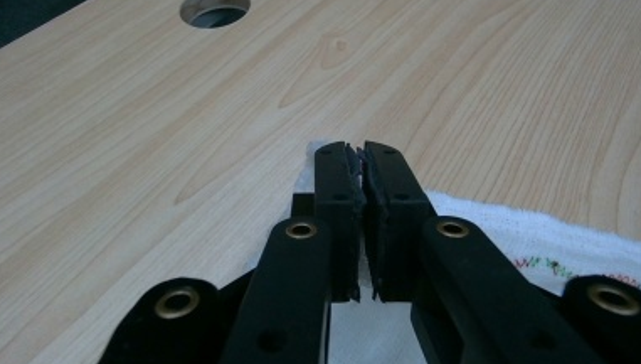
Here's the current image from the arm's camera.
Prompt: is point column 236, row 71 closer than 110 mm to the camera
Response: Nope

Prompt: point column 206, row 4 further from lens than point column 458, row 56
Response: Yep

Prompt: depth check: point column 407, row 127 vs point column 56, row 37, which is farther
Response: point column 56, row 37

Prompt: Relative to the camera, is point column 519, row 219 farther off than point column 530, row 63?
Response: Nope

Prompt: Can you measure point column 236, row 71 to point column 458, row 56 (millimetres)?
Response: 137

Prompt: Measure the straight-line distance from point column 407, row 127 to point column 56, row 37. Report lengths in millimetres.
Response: 239

